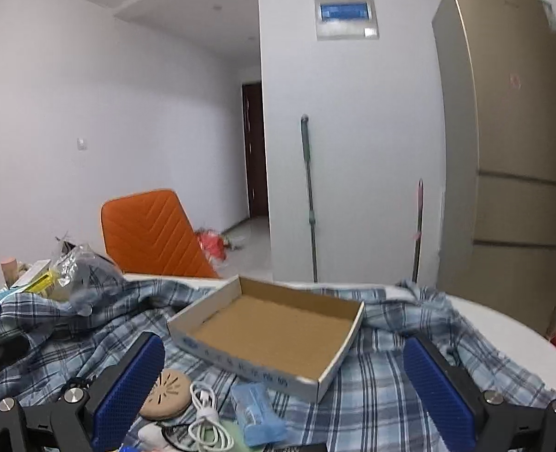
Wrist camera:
- Tell me the distance between the point at x=304, y=59 and the point at x=361, y=47. Use feet. Answer in JSON.
- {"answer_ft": 1.0}
- How far away from the viewer does the blue plaid cloth @ x=398, y=406 sit? Use feet. Answer in JSON.
- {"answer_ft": 0.8}
- Estimate depth: the point at x=300, y=139. Use feet. Answer in JSON.
- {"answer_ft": 4.8}
- What distance is there between the point at x=272, y=191 and the blue plaid cloth @ x=398, y=406? Use feet. Answer in JSON.
- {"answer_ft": 4.5}
- From where this photo was taken, how far away is the point at x=75, y=351? Use feet. Answer in JSON.
- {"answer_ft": 1.1}
- What's the range from the camera to the point at x=304, y=59? Use feet. Answer in JSON.
- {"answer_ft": 4.4}
- Distance of the point at x=361, y=47 from the lens? Use feet. Answer in JSON.
- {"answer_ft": 4.0}
